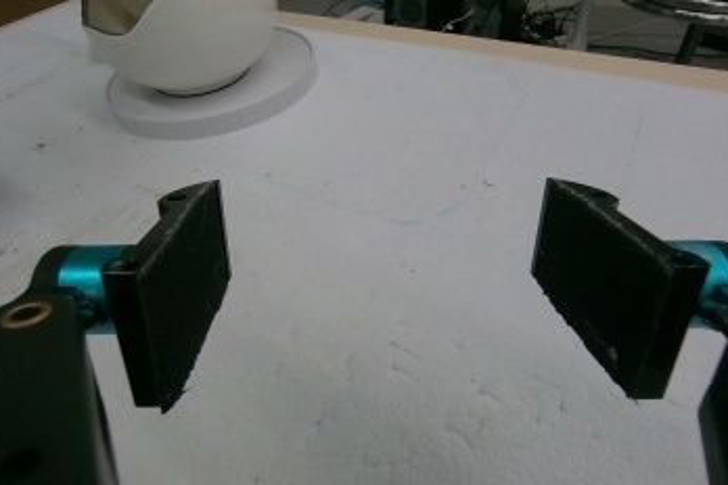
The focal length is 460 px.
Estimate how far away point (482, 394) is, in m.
0.168
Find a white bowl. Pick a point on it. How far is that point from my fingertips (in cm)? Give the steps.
Where the fingertips would meet: at (380, 260), depth ≈ 11.2 cm
White bowl: at (199, 36), depth ≈ 28.2 cm
Ahead = object depth − fingertip depth = 28.2 − 11.2 = 17.0 cm
Right of the fingertips ≈ -9.9 cm
Down from the fingertips ≈ -13.0 cm
Straight-line distance = √(ahead² + right² + down²) = √(17.0² + (-9.9)² + (-13.0)²) = 23.6 cm
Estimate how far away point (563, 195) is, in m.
0.102
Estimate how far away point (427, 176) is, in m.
0.260
